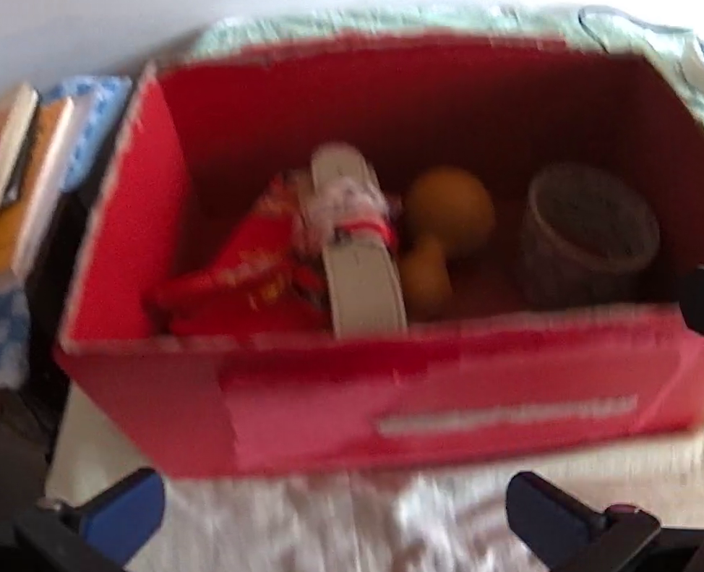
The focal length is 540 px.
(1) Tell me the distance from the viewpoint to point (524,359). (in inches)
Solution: 6.9 inches
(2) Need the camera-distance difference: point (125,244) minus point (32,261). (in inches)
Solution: -6.3 inches
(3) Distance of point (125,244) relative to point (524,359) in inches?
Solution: 6.8 inches
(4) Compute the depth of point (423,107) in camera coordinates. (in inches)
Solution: 12.2 inches
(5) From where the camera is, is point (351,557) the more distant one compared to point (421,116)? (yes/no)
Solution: no
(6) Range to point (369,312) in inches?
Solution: 8.8 inches
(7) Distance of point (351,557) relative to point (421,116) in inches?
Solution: 9.9 inches
